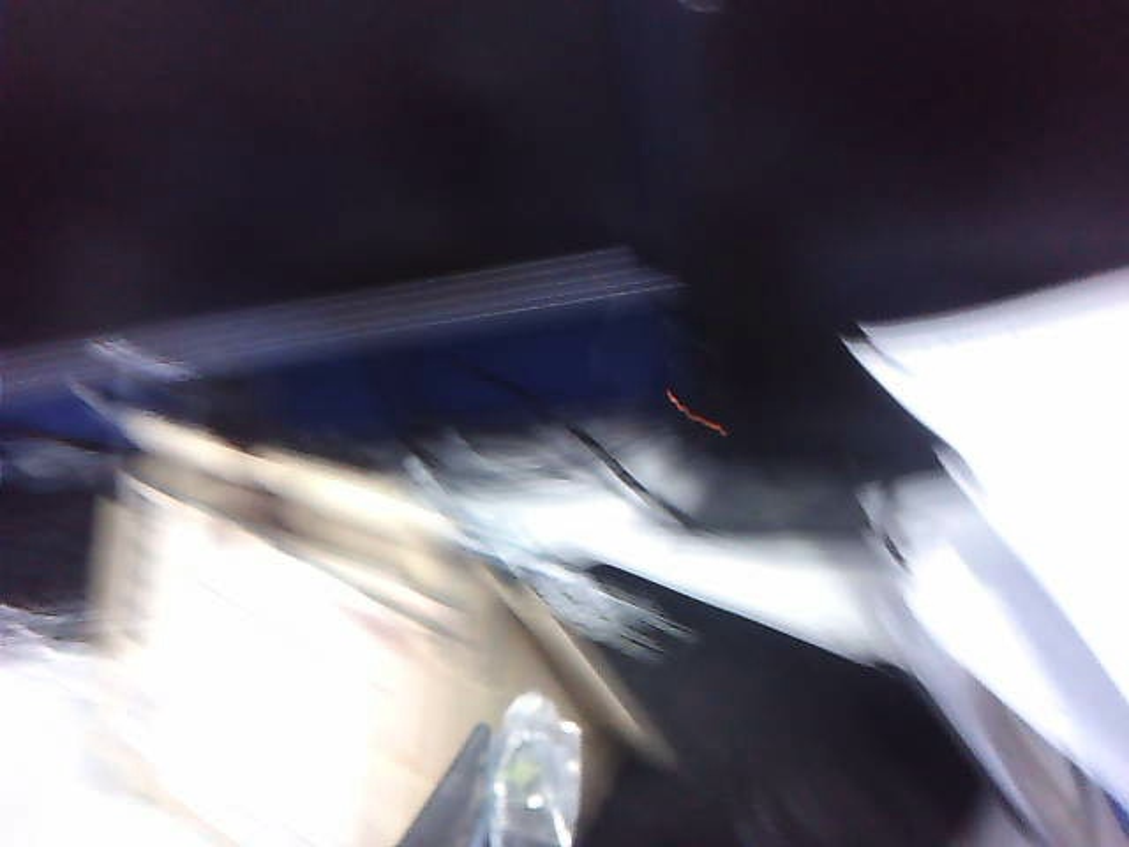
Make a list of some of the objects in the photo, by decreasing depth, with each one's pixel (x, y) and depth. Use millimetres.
1. clear plastic bag: [55, 791]; 348 mm
2. white paper: [1031, 396]; 297 mm
3. cardboard box: [302, 648]; 259 mm

